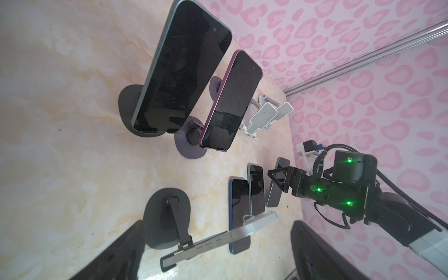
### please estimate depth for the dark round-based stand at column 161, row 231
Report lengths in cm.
Looks like 23.6cm.

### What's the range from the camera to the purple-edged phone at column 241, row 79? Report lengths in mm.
Approximately 242mm.

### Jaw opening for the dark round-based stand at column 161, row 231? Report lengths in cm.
I'd estimate 7.9cm.

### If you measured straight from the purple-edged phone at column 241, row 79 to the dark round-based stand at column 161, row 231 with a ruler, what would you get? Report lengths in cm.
Around 24.9cm, point to point.

